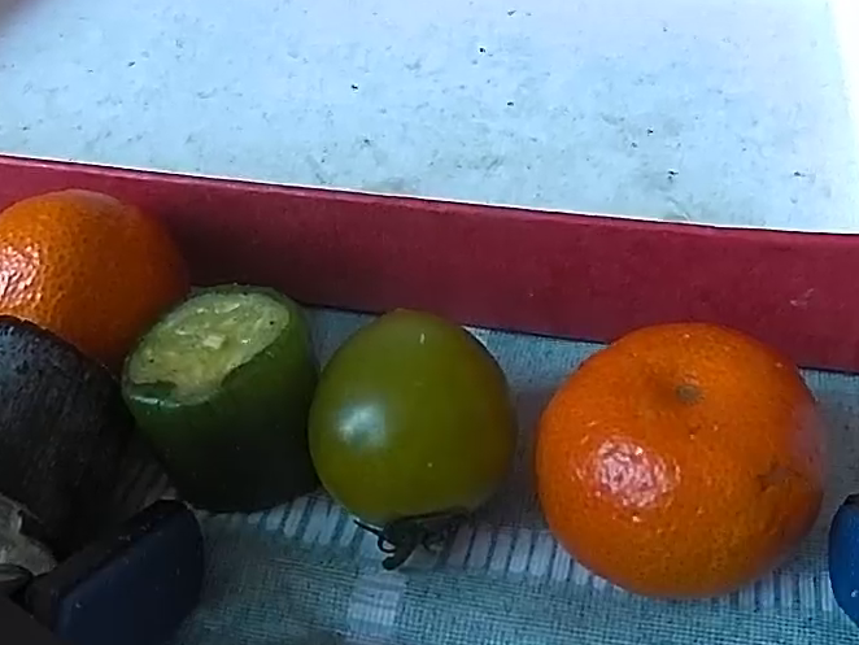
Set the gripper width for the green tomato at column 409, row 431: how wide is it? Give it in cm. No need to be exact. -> ~3 centimeters
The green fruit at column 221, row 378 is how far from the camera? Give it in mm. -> ~142 millimeters
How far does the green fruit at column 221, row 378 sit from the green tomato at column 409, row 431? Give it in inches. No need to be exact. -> ~1 inch
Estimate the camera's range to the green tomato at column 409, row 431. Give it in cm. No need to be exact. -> ~14 centimeters
